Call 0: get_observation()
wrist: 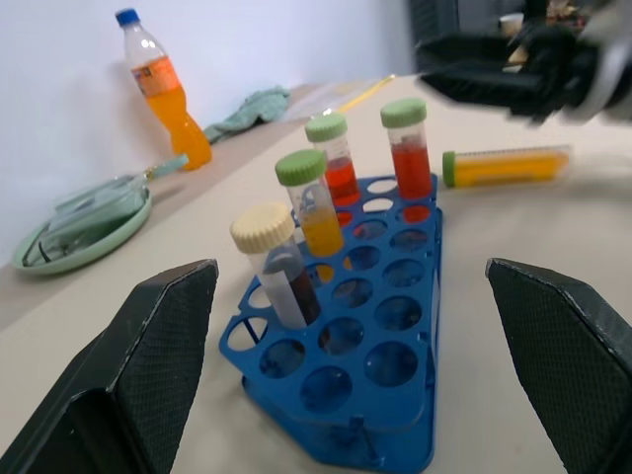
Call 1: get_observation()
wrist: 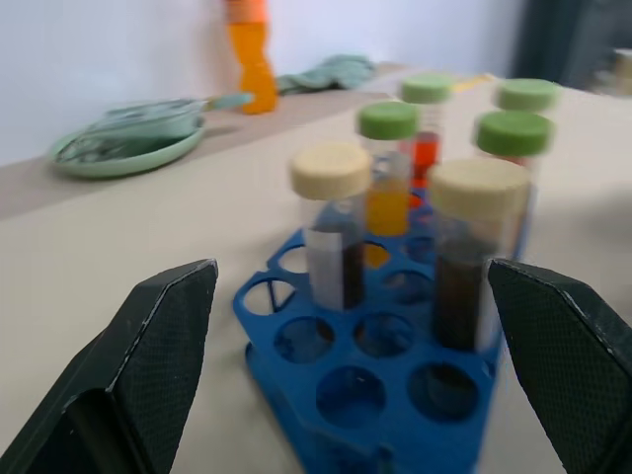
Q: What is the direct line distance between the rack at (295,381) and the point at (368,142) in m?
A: 0.131
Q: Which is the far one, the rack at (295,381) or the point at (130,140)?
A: point at (130,140)
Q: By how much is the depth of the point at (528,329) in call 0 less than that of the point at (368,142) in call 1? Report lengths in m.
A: 0.133
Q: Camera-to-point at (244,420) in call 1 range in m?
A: 0.199
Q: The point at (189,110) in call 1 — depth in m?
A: 0.544
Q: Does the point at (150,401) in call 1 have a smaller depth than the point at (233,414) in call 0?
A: Yes
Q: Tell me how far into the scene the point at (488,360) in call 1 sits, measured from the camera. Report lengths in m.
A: 0.154
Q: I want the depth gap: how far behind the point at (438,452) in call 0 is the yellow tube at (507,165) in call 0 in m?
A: 0.177
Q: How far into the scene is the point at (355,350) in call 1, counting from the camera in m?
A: 0.165
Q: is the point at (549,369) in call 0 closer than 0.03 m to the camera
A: No
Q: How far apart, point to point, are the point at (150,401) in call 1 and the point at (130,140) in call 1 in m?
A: 0.525
